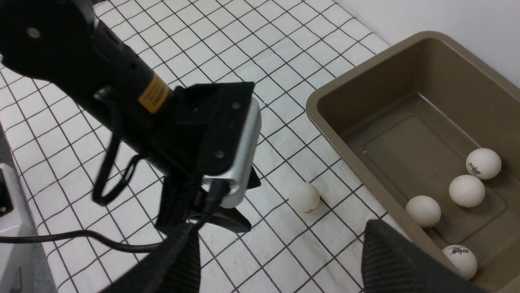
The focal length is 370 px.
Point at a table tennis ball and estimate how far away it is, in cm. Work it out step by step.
Location: (482, 161)
Opposite edges: (476, 177), (490, 150)
Span in the image = sqrt((490 - 476)**2 + (177 - 150)**2) = 30 px
Actual span ~ 3.8 cm
Depth = focal length * actual span / span in the image = 370 * 3.8 / 30 = 46.9 cm
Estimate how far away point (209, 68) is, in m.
0.633
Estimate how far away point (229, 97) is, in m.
0.276
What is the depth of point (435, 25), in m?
0.523
